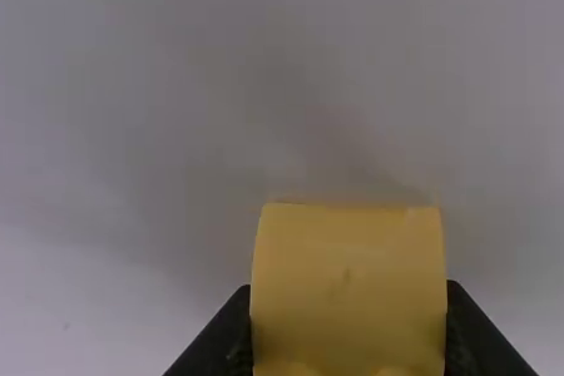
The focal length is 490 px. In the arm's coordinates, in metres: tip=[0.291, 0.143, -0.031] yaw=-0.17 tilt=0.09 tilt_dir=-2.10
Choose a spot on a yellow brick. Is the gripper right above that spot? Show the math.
Yellow brick: pixel (349, 263)
Going straight down, the gripper lands at: (351, 311)
Offset right in the picture: about 0.001 m
Offset up in the picture: about 0.018 m
Picture right, in the arm's axes = (cos(yaw), sin(yaw)) = (cos(-0.17), sin(-0.17)) = (0.986, -0.169)
Picture up, in the arm's axes = (-sin(yaw), cos(yaw)) = (0.169, 0.986)
Move = offset right * picture right + offset up * picture up = 0.001 * (0.986, -0.169) + 0.018 * (0.169, 0.986) = (0.004, 0.018) m
Goal = tip + move = (0.291, 0.143) + (0.004, 0.018) = (0.295, 0.161) m
Distance to move = sqrt(0.004^2 + 0.018^2) = 0.018 m
Lined up (within 0.02 m)? 0.018 < 0.02, so yes
